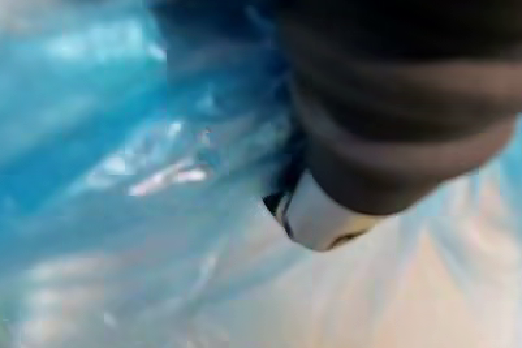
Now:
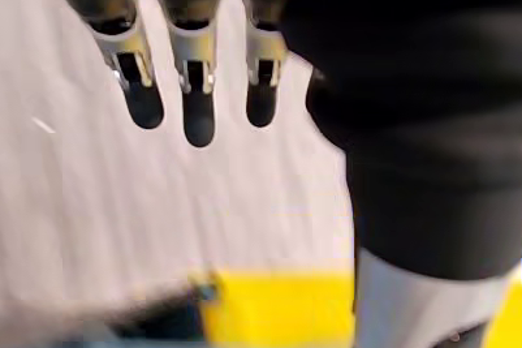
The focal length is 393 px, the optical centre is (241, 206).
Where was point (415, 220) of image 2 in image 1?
on the gripper
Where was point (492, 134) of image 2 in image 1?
on the gripper
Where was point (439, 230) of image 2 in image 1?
on the gripper
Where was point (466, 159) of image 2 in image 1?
on the gripper
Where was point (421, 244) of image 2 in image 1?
on the gripper
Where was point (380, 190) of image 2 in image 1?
on the gripper
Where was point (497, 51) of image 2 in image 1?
on the gripper
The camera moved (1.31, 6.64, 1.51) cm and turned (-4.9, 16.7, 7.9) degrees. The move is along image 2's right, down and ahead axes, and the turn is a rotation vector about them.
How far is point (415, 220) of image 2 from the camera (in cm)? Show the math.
In image 1: it moves with the camera, so can't triangulate
Depth by eye ≈ 6.4 cm
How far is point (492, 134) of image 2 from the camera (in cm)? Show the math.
In image 1: it moves with the camera, so can't triangulate
Depth by eye ≈ 4.9 cm
